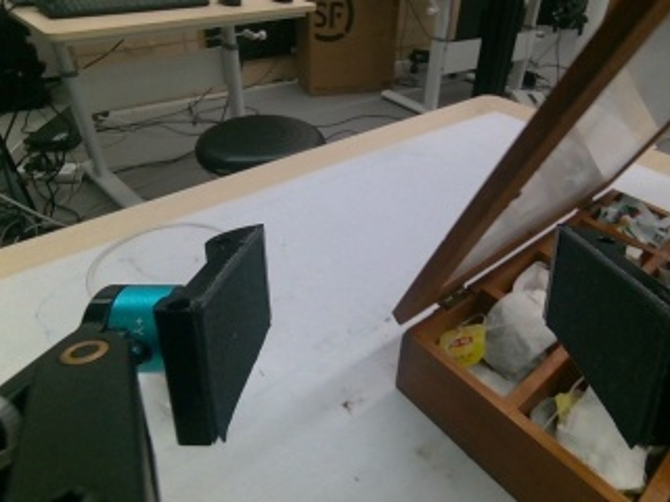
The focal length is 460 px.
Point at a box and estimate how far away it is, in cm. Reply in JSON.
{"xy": [344, 59], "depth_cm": 254.8}
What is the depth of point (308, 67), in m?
2.507
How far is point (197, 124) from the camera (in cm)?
219.8
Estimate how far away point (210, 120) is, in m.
2.252
